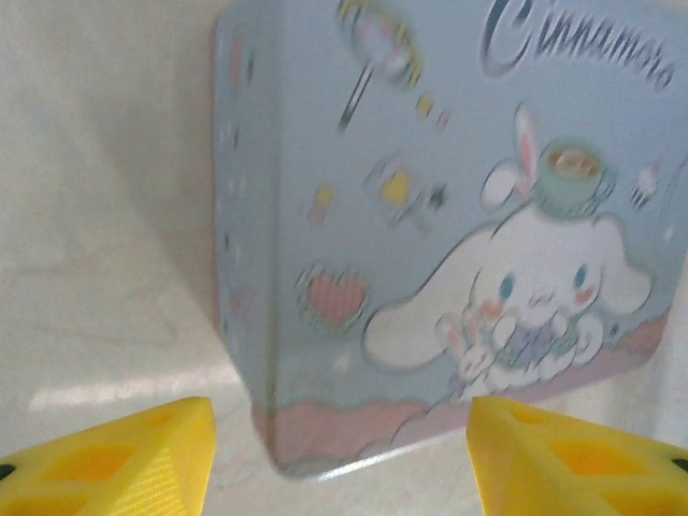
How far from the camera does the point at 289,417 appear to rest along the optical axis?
0.099 m

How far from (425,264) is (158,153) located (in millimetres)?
96

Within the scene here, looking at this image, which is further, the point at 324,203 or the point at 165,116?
the point at 165,116

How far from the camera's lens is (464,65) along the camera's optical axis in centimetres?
9.6

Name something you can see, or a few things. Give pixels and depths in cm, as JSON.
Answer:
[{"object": "pastel blue tin", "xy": [430, 215], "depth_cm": 10.3}]

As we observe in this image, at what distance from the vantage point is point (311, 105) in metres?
0.083

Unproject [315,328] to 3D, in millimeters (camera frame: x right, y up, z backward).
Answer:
(-5, -16, -97)

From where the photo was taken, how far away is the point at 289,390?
9.8 cm

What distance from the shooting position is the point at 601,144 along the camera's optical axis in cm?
12.5

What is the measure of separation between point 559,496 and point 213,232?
13.1 cm

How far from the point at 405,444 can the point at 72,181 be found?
0.129 metres

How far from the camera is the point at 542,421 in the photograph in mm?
76

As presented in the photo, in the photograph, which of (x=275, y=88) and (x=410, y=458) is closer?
(x=275, y=88)

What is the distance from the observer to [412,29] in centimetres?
8.7

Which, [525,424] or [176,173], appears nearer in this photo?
[525,424]

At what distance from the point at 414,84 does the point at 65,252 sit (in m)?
0.119

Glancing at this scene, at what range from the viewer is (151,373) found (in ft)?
0.516

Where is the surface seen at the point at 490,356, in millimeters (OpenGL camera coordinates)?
(46, -29, -127)
